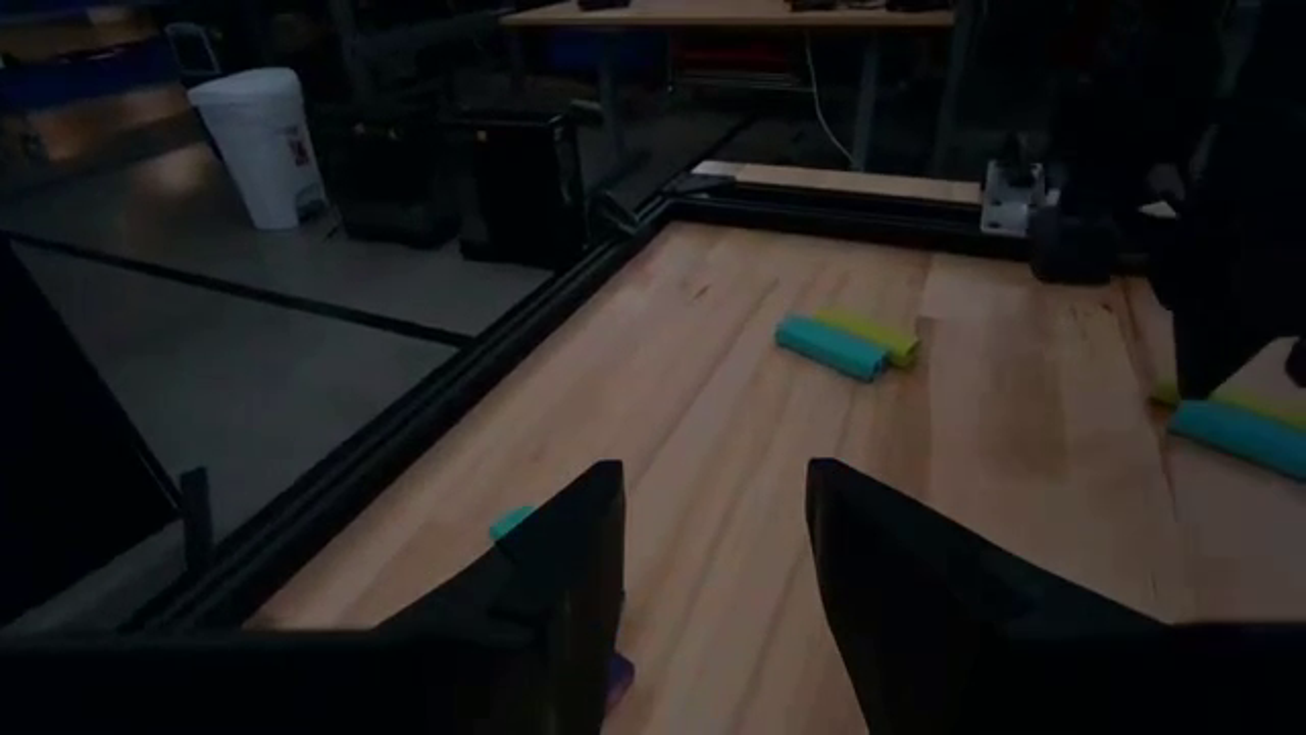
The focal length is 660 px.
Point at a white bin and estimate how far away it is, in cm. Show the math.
Position in the image: (247, 103)
Edges: (227, 166), (305, 126)
Size in the image = √((305 − 227)² + (166 − 126)²) = 88 px
Actual size ≈ 37.9 cm
Distance = focal length × actual size ÷ size in the image = 660 × 37.9 ÷ 88 = 284.2 cm
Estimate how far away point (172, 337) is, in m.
2.243
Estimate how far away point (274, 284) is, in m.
2.533
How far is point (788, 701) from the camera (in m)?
0.257
